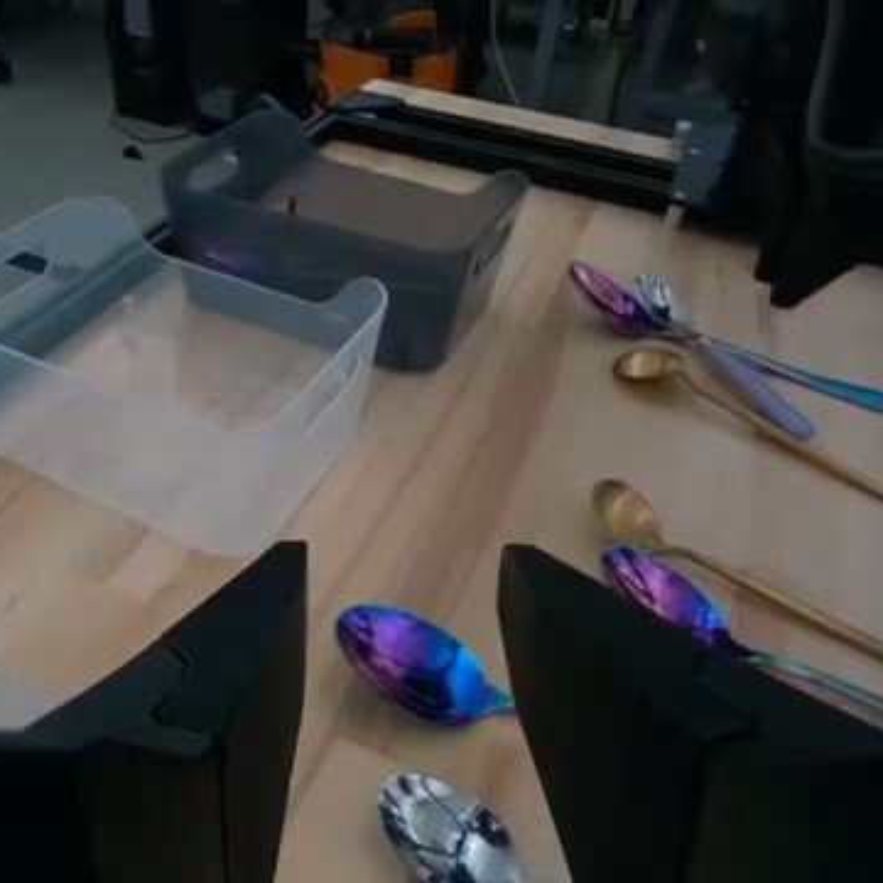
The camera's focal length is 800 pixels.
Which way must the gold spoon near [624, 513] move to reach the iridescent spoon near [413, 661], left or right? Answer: left
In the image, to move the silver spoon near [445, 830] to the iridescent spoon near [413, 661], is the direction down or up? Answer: up
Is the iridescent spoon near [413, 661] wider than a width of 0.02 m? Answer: yes
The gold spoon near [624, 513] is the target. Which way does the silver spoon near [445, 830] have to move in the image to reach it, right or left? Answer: right
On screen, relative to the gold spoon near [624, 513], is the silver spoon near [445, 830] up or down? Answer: down
